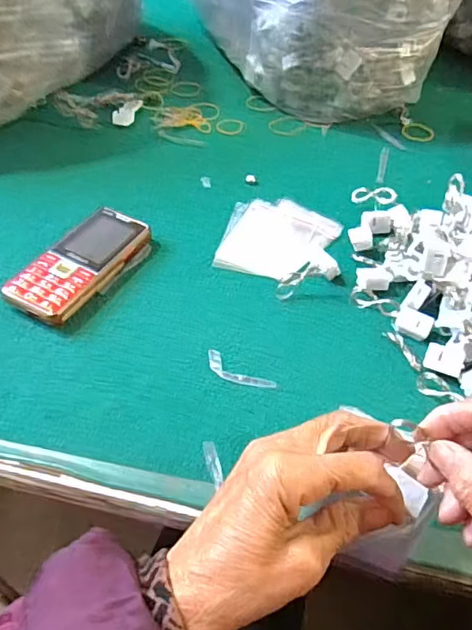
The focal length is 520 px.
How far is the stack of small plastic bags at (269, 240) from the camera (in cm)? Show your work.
Edges: (224, 235), (340, 235)
True size across the line of sight ≈ 10.8 cm
Apparent size = 340 - 224 = 116 px
Depth = focal length * true size / apparent size = 520 * 10.8 / 116 = 48.4 cm
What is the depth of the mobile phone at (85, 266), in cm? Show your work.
Edges: (23, 311), (139, 220)
True size across the line of sight ≈ 12.4 cm
Apparent size = sqrt((139 - 23)^2 + (311 - 220)^2) = 147 px
Depth = focal length * true size / apparent size = 520 * 12.4 / 147 = 43.9 cm
